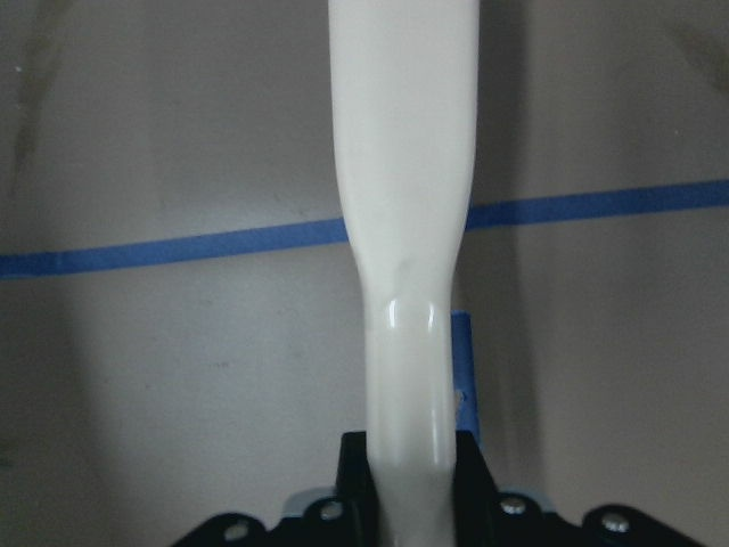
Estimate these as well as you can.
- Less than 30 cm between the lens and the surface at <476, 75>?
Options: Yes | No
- Yes
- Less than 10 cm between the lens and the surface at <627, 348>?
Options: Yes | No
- No
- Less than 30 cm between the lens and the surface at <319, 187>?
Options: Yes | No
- Yes
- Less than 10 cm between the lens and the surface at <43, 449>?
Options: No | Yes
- No
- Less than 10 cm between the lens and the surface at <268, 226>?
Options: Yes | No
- No
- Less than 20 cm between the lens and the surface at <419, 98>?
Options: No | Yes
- Yes
